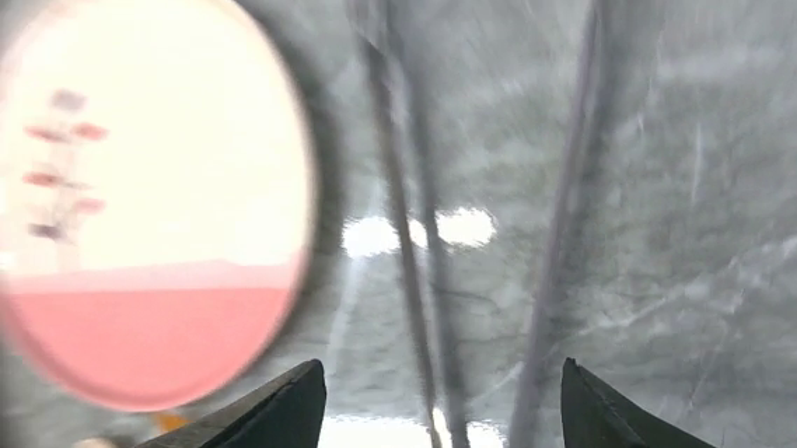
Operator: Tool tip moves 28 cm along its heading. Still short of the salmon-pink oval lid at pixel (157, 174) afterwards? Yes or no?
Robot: no
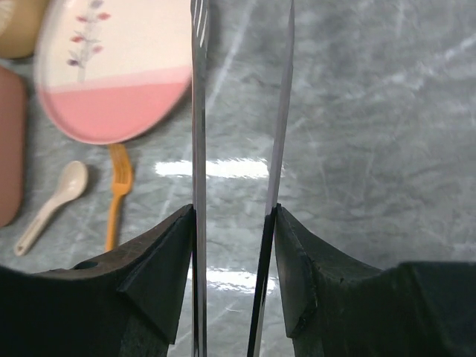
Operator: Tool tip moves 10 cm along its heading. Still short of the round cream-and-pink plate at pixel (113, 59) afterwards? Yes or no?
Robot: yes
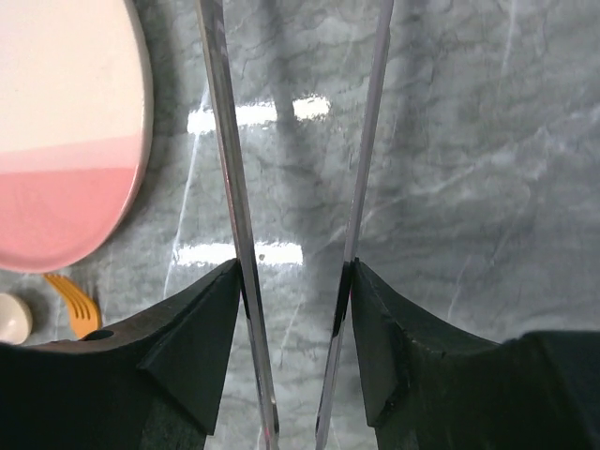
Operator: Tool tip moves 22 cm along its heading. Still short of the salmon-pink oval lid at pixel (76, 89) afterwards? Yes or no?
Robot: no
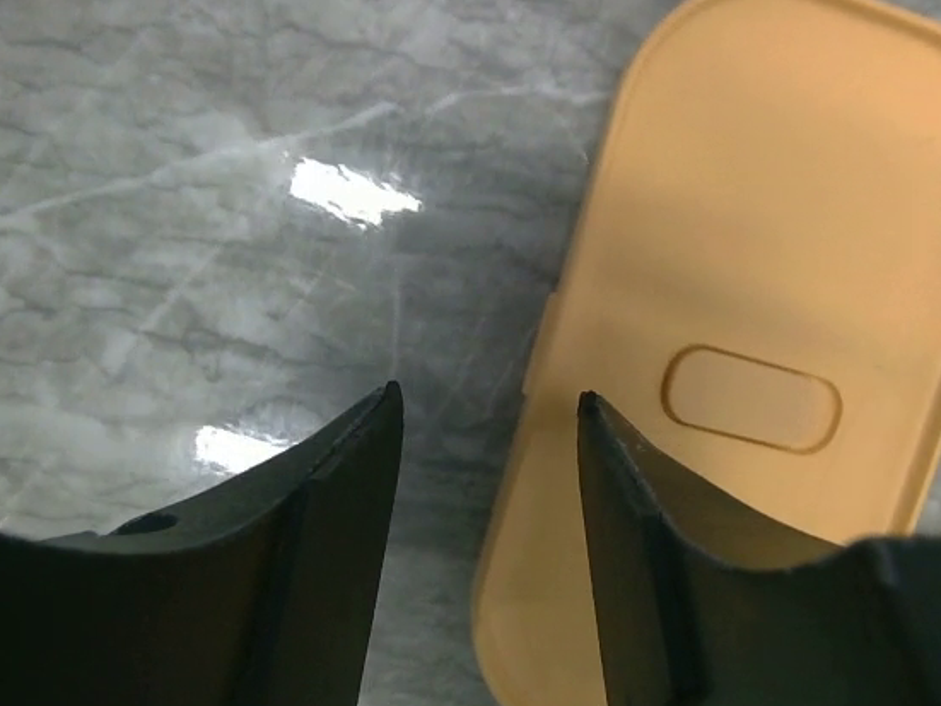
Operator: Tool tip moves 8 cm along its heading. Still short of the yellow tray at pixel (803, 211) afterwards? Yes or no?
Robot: no
